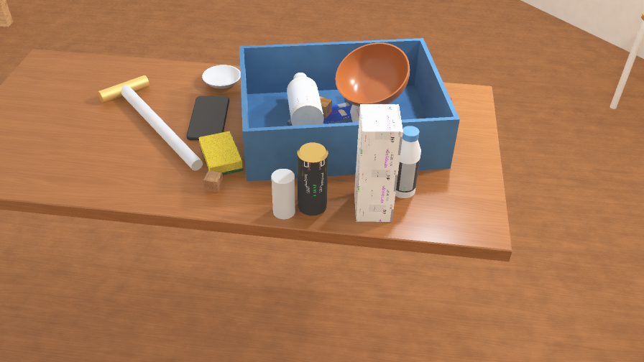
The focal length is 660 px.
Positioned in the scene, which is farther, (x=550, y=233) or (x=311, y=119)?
(x=550, y=233)

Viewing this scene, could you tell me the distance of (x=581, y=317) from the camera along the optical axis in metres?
2.09

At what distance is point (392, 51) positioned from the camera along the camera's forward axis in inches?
52.91

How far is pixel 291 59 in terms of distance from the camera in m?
1.42

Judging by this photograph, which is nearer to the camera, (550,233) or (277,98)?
(277,98)

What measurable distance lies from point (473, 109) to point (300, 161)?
1.684ft

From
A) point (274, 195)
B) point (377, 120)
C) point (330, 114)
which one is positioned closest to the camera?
point (377, 120)

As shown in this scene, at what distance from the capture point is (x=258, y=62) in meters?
1.42

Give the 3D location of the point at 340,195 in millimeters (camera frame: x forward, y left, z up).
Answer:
(1232, -34, -26)

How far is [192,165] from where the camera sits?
1.26m

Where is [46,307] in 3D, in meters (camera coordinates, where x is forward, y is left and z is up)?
(2.088, 0.876, -0.401)

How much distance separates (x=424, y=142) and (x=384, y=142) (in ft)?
0.68

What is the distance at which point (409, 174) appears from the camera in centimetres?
118.9

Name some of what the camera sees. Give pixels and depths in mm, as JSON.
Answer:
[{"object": "bowl", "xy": [373, 74], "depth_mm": 1377}, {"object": "bottle", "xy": [304, 101], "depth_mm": 1288}, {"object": "can", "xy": [312, 178], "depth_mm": 1124}]

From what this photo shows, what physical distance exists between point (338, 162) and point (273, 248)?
3.583ft

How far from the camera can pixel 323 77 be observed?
57.63 inches

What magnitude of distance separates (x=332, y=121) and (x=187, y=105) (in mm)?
323

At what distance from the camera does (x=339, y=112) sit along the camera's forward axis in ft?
4.67
